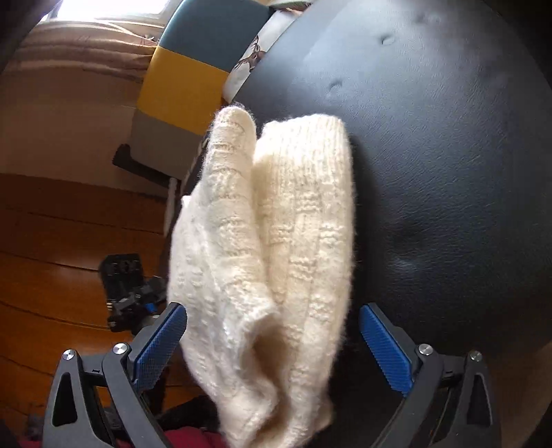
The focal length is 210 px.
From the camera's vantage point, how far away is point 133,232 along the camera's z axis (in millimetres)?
1397

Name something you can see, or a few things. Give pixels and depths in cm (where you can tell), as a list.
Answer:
- brown wood floor (62, 269)
- black table (448, 172): 9.0 cm
- sweater (276, 241)

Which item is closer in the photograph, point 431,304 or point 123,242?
point 431,304

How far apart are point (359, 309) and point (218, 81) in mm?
1064

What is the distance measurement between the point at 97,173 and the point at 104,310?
109.7cm

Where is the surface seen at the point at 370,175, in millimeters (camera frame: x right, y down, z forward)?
(72, -47, 139)

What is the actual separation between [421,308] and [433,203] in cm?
6.3

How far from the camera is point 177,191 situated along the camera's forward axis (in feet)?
3.845

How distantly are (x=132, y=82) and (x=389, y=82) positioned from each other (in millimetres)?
1427

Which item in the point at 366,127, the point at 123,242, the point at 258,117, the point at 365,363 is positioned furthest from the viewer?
the point at 123,242

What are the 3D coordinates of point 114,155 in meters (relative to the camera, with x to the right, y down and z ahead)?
(-1.198, -0.648, 1.201)

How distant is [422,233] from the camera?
0.343 ft

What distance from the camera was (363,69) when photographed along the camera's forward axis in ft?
0.467

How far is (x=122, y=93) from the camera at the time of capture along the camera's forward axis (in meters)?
0.838

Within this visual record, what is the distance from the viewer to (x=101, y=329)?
0.946 meters

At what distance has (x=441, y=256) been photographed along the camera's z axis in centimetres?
9.3

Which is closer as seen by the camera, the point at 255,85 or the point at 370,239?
the point at 370,239

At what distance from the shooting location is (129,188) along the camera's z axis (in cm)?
152.9
